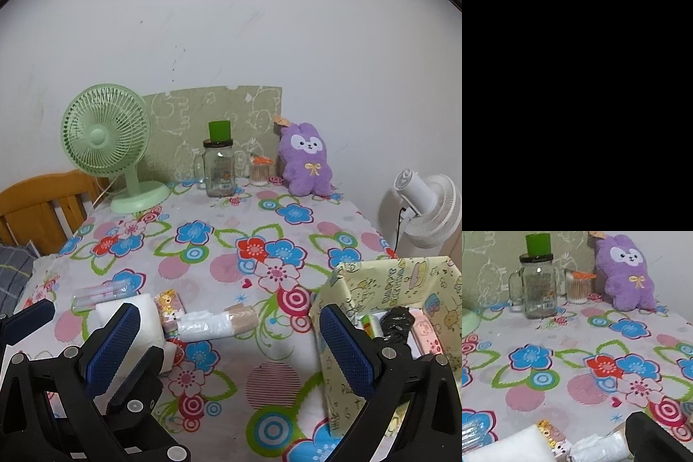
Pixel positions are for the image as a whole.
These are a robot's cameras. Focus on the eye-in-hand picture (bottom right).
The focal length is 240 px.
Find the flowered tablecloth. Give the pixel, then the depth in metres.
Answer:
(537, 398), 0.311 metres

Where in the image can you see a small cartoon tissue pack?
[554, 438]

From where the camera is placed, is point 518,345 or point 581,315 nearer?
point 518,345

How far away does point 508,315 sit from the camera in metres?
0.555

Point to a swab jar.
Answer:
(576,288)

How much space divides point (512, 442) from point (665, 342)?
14.43 inches

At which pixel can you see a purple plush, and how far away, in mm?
[626, 274], 564 mm

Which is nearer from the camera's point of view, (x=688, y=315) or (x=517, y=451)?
(x=517, y=451)

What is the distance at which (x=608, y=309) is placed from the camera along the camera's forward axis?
0.581 metres

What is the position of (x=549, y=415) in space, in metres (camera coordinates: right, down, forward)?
(-0.033, 0.084, 0.286)

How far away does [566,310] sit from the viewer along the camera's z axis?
1.886 feet

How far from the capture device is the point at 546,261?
1.570 ft

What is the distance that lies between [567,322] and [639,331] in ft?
0.494

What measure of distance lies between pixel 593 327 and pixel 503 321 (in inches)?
7.82

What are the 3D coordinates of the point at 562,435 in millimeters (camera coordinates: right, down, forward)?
(-14, 89, 232)

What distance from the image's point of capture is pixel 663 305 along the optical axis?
633 millimetres

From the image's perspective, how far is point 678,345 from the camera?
1.474 ft

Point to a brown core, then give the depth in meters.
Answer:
(600, 452), 0.216 meters

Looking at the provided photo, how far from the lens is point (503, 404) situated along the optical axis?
299 millimetres

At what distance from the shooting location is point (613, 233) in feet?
2.066

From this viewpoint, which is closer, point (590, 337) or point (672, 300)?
point (590, 337)

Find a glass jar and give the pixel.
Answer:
[539, 282]

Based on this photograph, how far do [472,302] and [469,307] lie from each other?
0.052 ft
